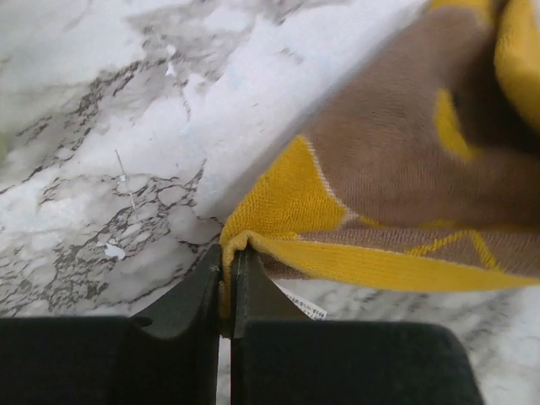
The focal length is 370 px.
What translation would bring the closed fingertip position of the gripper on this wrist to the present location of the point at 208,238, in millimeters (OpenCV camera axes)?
(-13, -3, 24)

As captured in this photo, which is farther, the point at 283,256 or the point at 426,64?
the point at 426,64

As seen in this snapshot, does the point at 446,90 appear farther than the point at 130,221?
Yes

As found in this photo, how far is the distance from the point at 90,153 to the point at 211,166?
5.3 centimetres

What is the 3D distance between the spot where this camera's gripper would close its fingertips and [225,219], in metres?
0.030

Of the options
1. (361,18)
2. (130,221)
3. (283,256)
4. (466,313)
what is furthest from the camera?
(466,313)

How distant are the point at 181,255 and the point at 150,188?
0.111ft

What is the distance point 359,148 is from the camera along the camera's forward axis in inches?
7.35

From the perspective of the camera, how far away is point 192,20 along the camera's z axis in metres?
0.169

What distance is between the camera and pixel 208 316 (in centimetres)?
7.6

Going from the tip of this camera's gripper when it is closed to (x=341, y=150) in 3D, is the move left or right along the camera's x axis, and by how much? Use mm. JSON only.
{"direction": "right", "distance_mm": 51}

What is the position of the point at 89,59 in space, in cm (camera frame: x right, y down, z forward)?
(-7.8, -6.2, 15.3)

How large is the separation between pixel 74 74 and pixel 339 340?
0.163 m

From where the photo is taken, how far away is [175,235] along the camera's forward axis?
0.167 meters

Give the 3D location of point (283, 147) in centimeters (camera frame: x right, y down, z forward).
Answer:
(0.6, -2.8, 18.6)

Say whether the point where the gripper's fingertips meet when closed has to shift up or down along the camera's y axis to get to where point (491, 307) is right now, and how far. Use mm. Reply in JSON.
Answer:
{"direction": "down", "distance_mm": 46}

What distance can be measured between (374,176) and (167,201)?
10.3cm

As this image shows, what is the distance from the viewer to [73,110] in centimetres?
15.1

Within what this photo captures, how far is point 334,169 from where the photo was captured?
0.599 feet

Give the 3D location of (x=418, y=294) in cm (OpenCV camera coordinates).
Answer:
(8.6, 5.4, 21.7)

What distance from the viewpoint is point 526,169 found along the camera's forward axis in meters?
0.213

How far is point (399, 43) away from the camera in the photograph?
0.202m

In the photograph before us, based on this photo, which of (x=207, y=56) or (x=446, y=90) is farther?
(x=446, y=90)

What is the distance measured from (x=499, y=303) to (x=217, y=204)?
19.6 centimetres

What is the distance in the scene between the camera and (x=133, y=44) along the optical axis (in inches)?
6.29

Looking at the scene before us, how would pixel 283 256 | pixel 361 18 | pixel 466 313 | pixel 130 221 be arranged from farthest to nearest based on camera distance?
pixel 466 313
pixel 361 18
pixel 130 221
pixel 283 256
